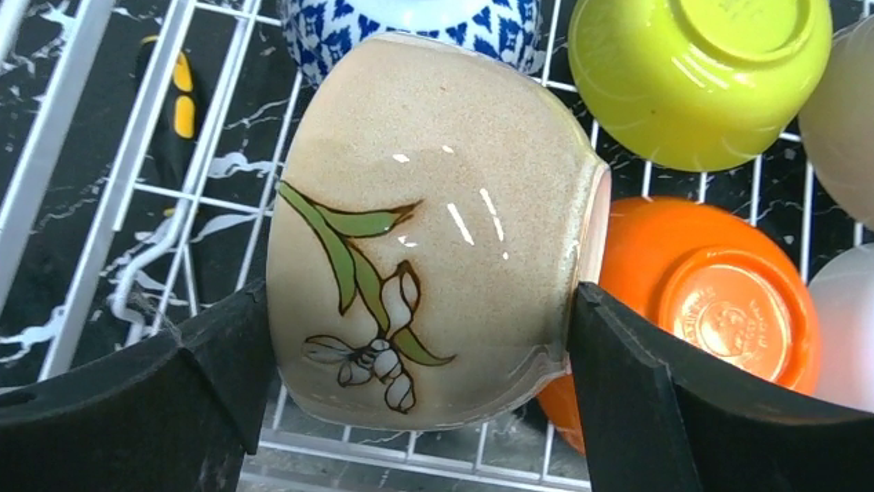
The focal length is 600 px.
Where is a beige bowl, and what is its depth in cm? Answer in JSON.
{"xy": [439, 222], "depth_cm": 12.7}
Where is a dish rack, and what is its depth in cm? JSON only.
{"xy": [472, 460], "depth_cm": 27.3}
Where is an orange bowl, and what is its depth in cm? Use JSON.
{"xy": [699, 272], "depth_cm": 20.1}
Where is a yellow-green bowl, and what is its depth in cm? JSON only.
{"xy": [699, 33], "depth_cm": 22.4}
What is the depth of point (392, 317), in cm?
12.6
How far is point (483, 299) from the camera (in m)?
0.128
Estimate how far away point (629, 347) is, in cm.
9.8
